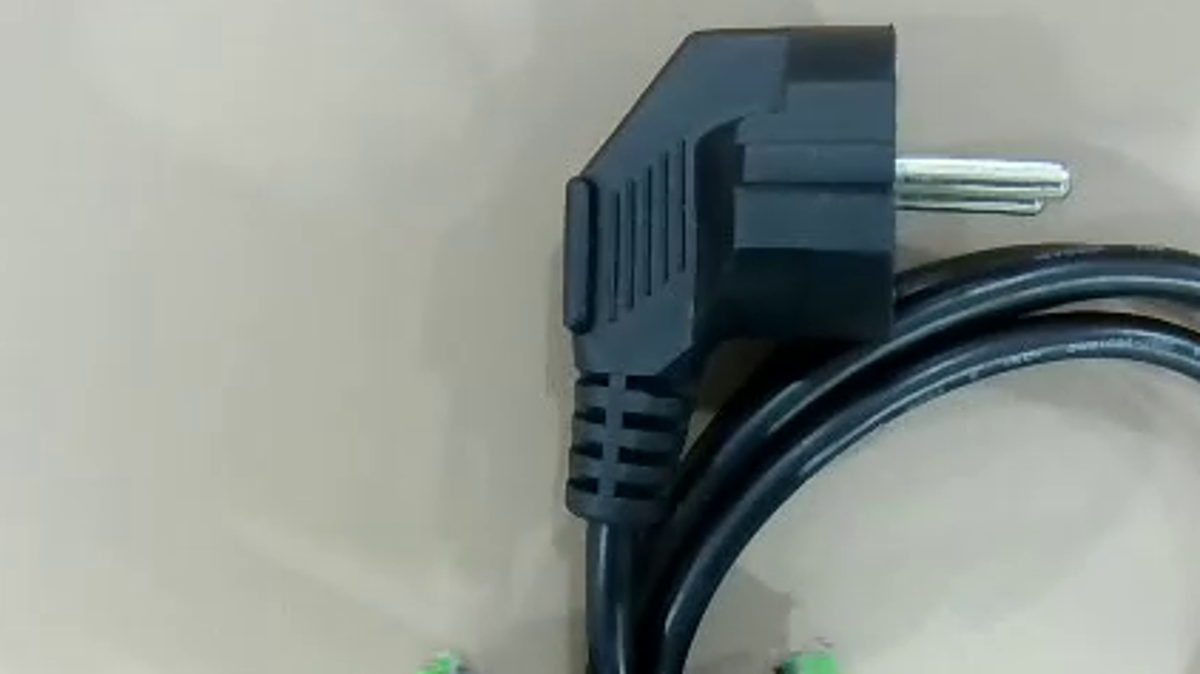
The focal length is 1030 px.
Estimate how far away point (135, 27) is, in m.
0.11
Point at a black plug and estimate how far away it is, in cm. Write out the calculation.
Pixel: (735, 211)
Edge pixels: (632, 109), (817, 339)
Apparent size = √((817 - 632)² + (339 - 109)²) = 295 px
Physical size ≈ 3.3 cm
Depth = focal length × physical size / apparent size = 1030 × 3.3 / 295 = 11.5 cm
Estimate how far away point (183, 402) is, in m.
0.13
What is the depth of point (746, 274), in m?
0.11
